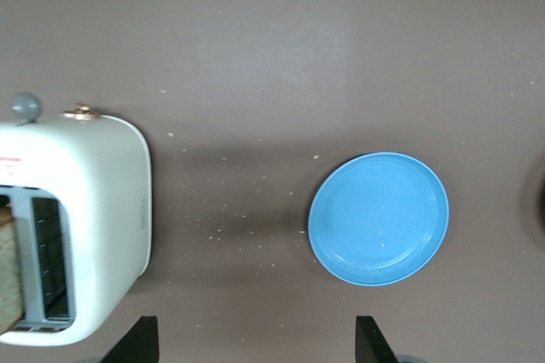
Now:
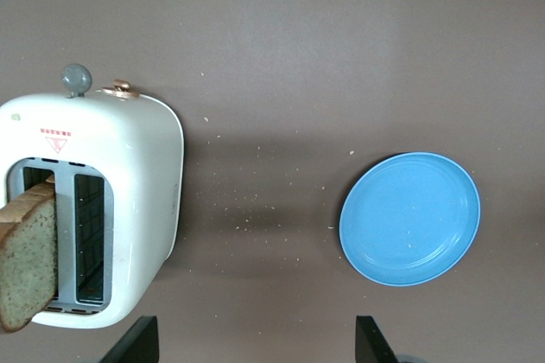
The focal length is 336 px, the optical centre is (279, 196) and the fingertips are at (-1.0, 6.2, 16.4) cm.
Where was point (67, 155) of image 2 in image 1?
[19, 180]
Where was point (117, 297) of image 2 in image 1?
[84, 313]
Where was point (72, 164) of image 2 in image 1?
[26, 188]
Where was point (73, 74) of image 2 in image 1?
[23, 102]
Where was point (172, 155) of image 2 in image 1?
[135, 171]
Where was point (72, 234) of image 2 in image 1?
[34, 255]
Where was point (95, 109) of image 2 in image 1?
[44, 134]
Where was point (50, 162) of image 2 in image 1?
[5, 188]
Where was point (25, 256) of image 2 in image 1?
out of view
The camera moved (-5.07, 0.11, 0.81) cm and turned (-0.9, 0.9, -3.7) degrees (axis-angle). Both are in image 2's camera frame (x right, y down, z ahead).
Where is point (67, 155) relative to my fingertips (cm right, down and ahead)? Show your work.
In image 1: (19, 180)
Lens distortion: small
With the camera's turn undone = (19, 180) rotated by (0.9, -0.9, 3.7) degrees = (12, 157)
Shift in x = 12 - 67 = -55 px
Pixels from centre = 12 - 279 = -267 px
Depth = (focal length * move right - pixels from centre * move ahead) / shift = (336 * (-5.07) - (-267) * 0.81) / (-55) = (-1703.52 - (-216.27)) / (-55) = -1487.25 / (-55) = 27.0 cm
Right of the camera = (x - centre x) * depth / focal length = (67 - 279) * 27.0 / 336 = -17.0 cm
Down from the camera = (y - centre y) * depth / focal length = (155 - 196) * 27.0 / 336 = -3.3 cm
Offset = (right, down, depth) - fingertips = (-17.0, -3.3, 27.0) - (-1.0, 6.2, 16.4) = (-16.0, -9.5, 10.6) cm
Between the fingers? no
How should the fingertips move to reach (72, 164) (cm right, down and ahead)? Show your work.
In image 1: (26, 188)
Lens distortion: small
With the camera's turn undone = (26, 188) rotated by (0.9, -0.9, 3.7) degrees = (19, 166)
Shift in x = 19 - 72 = -53 px
Pixels from centre = 19 - 279 = -260 px
Depth = (focal length * move right - pixels from centre * move ahead) / shift = (336 * (-5.07) - (-260) * 0.81) / (-53) = (-1703.52 - (-210.6)) / (-53) = -1492.92 / (-53) = 28.2 cm
Right of the camera ~ -17.6 cm
Down from the camera ~ -2.7 cm
Offset = (right, down, depth) - fingertips = (-17.6, -2.7, 28.2) - (-1.0, 6.2, 16.4) = (-16.6, -8.9, 11.8) cm
Between the fingers? no
